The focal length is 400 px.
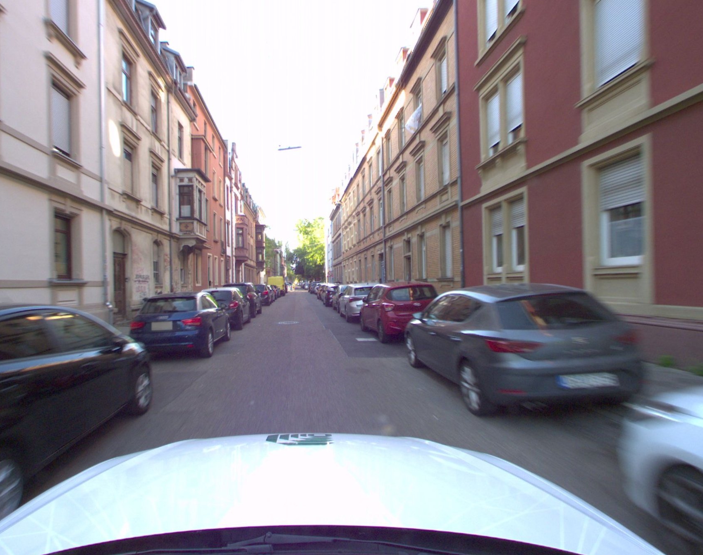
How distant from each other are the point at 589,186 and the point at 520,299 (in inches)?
207

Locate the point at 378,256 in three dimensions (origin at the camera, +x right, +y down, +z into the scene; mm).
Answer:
(1734, -1494, 29119)

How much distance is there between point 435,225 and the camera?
1743 cm

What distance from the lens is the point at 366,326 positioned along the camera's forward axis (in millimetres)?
12581

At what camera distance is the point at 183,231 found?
64.8 ft

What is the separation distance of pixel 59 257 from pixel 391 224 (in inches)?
715

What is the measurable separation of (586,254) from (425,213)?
33.5ft

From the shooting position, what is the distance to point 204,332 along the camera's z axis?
7.93 meters

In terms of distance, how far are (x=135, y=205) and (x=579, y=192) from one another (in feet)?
46.6

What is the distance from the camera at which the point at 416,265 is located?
20.1 m

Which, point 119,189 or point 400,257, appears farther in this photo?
point 400,257

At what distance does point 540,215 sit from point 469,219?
3.87 metres

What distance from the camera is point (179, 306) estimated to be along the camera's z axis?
797 centimetres

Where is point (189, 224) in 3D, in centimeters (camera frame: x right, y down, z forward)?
(-845, -274, 1982)

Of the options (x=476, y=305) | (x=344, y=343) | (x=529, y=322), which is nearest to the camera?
(x=529, y=322)

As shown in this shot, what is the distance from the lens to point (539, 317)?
4.60 m

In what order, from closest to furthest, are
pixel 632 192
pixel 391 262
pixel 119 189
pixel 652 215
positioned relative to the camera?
pixel 652 215 < pixel 632 192 < pixel 119 189 < pixel 391 262

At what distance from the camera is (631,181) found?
8016 millimetres

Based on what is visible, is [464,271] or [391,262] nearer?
[464,271]

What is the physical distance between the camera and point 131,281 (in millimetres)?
13975

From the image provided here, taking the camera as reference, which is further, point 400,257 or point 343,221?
point 343,221

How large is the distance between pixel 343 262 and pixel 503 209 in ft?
123

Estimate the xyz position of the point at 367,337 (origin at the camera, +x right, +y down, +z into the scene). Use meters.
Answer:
(0.36, 1.59, 10.81)
